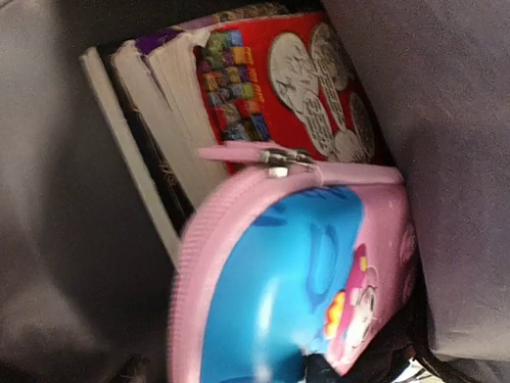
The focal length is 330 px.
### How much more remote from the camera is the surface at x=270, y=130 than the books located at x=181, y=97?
Approximately 2.2cm

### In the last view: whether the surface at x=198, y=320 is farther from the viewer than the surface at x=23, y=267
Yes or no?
No

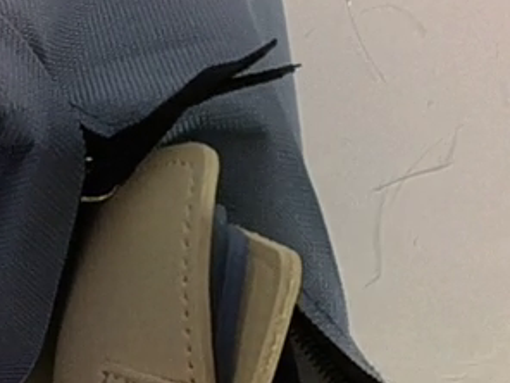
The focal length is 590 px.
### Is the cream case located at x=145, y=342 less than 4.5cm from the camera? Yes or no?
No

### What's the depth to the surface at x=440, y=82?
Approximately 58.3cm

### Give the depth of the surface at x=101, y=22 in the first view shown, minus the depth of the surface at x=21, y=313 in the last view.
2.2cm

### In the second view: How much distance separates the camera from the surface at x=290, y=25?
Approximately 60.7cm

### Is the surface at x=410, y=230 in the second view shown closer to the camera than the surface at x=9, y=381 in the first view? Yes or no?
No

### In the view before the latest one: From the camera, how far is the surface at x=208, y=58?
Approximately 12.6cm

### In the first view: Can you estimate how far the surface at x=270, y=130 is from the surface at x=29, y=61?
Approximately 12.0cm

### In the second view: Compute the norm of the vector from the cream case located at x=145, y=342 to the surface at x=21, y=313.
Approximately 3.7cm

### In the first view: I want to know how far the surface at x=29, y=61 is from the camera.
Approximately 12.3cm

